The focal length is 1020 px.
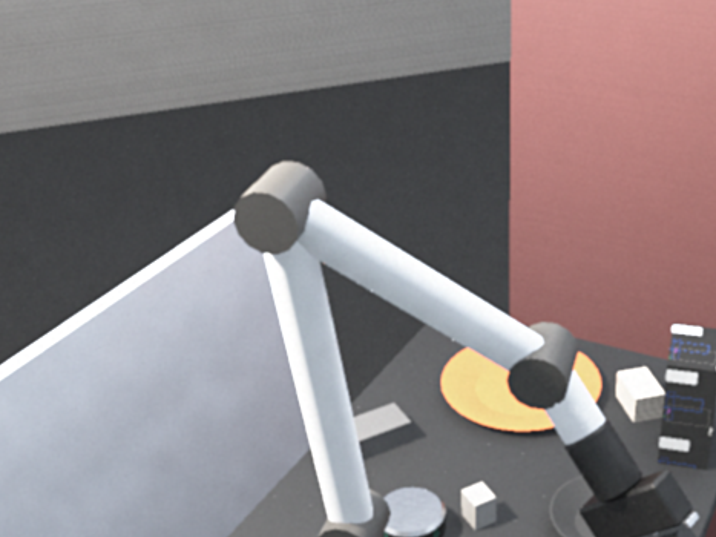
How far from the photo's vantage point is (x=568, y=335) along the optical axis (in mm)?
903

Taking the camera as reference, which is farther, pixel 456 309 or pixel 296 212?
pixel 456 309

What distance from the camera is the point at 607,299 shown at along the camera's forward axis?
1.881 m

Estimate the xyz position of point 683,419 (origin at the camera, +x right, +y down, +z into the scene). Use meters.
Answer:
(0.412, 0.192, 1.261)

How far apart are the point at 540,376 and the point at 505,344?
43 mm

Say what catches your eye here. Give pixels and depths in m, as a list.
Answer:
- block (640, 395): 1.372 m
- box (690, 396): 1.240 m
- can (414, 520): 1.206 m

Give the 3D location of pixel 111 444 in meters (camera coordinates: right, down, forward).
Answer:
(-0.334, 0.239, 1.429)

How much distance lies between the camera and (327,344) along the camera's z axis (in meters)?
0.871

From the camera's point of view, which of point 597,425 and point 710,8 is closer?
point 597,425

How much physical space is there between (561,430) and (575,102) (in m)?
0.971

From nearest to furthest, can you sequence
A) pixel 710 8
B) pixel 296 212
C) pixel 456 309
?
pixel 296 212 < pixel 456 309 < pixel 710 8

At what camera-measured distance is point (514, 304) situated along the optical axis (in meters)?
2.000

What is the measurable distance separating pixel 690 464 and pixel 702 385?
4.98 inches

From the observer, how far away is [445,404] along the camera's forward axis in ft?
4.777

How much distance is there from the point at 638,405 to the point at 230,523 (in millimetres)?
734

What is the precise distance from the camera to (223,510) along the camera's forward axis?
66.92 inches

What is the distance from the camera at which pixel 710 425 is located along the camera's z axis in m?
1.251

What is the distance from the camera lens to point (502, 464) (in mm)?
1333
